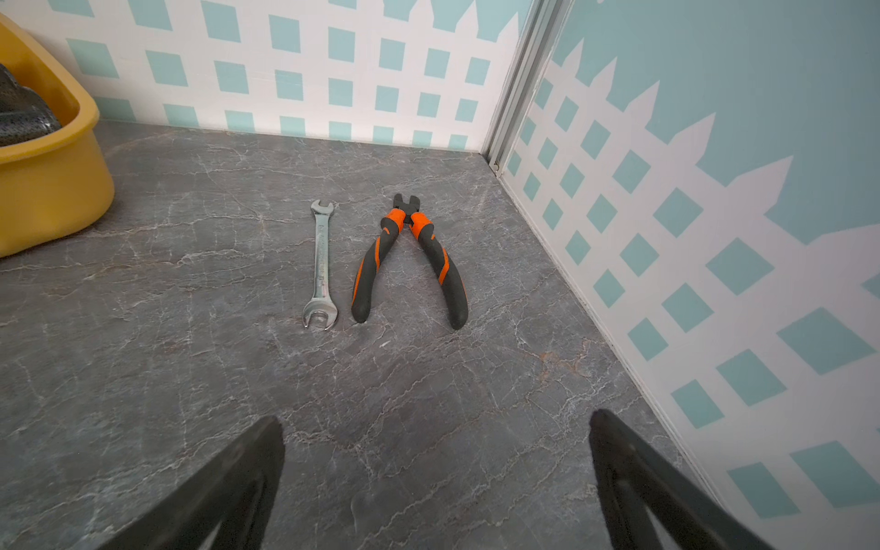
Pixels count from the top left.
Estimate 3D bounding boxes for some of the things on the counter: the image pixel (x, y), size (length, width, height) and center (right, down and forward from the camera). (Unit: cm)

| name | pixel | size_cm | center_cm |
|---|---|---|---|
| orange and black pliers | [402, 213] | [13.5, 8.6, 2.1] | [-2.9, -1.6, 27.4] |

